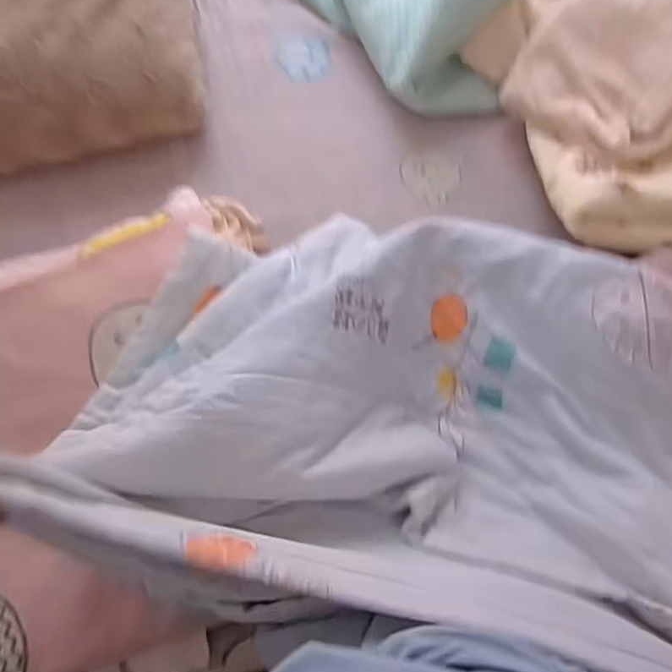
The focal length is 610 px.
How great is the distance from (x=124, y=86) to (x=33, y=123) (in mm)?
163

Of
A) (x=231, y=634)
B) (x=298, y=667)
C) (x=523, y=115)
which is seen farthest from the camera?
(x=523, y=115)

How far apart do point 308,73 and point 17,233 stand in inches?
23.09

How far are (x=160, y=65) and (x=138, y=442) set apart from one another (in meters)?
0.64

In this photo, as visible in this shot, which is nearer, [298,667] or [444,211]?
[298,667]

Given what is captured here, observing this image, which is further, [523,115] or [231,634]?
[523,115]

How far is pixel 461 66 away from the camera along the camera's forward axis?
3.402 feet

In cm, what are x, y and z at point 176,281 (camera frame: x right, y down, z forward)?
(-19.6, -6.7, 77.7)

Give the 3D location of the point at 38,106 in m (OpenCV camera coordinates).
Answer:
(-0.455, -0.353, 0.987)

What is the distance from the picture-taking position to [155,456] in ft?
2.03

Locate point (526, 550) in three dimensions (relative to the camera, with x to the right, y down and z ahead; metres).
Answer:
(0.231, 0.260, 0.712)

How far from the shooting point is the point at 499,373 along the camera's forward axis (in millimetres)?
795

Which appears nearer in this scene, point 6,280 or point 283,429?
point 283,429

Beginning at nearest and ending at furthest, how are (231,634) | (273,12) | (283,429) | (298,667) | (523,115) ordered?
(298,667)
(283,429)
(231,634)
(523,115)
(273,12)

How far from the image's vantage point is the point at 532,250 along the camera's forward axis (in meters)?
0.82

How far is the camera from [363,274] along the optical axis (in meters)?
0.78

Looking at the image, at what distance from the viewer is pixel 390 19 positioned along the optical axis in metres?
1.04

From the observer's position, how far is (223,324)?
2.459ft

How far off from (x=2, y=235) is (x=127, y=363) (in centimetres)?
53.4

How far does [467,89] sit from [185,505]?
79.3 centimetres

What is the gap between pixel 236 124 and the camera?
1.06 meters

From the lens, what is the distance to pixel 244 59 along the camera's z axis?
112.8cm

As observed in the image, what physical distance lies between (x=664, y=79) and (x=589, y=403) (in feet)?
1.71
